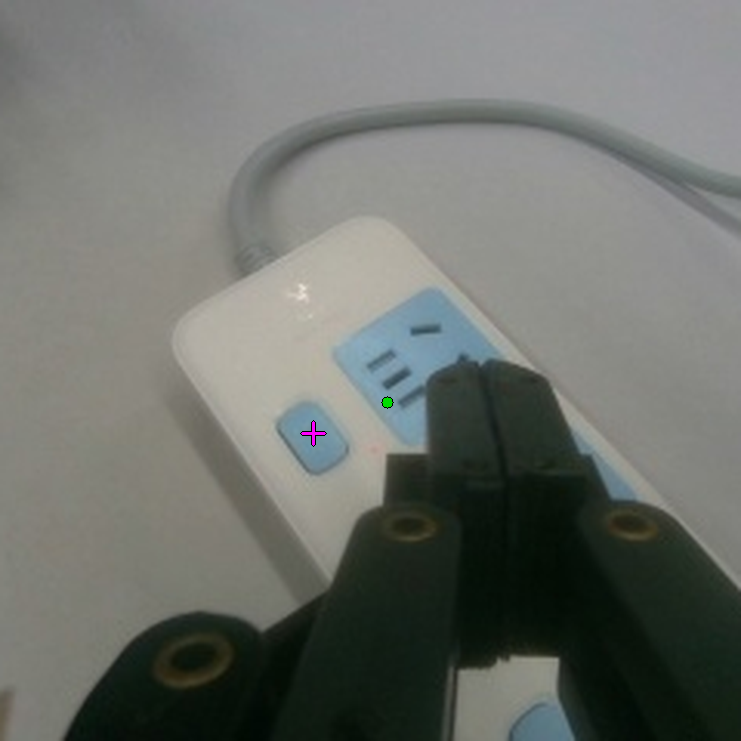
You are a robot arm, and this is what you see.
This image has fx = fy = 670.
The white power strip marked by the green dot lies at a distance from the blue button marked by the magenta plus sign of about 1.9 centimeters.
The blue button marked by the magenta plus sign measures 1.1 centimeters across.
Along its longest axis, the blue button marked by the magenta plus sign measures 1.7 centimeters.
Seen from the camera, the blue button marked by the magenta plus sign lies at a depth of 15.7 centimeters.
